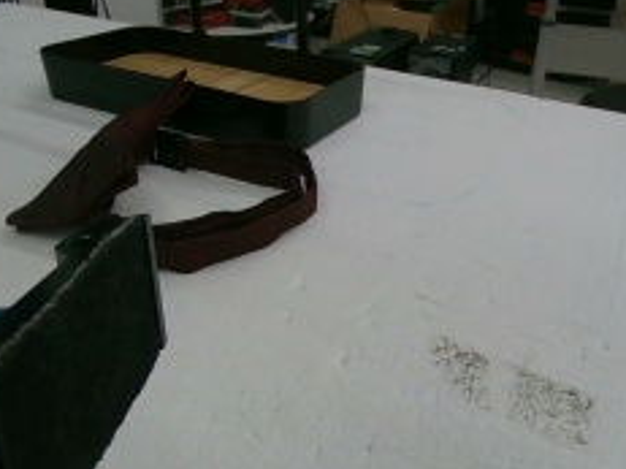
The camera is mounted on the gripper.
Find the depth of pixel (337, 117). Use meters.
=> 0.347 m from the camera.
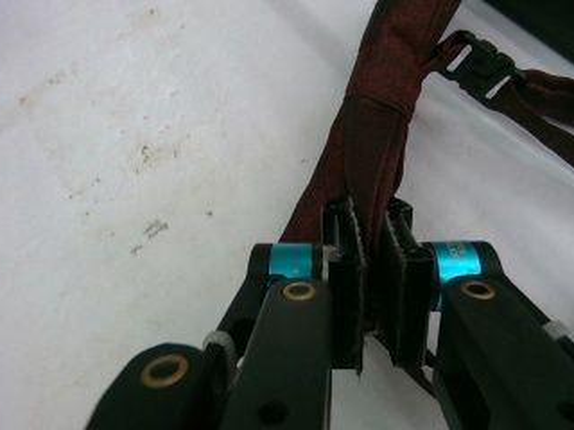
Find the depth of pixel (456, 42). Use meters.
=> 0.097 m from the camera.
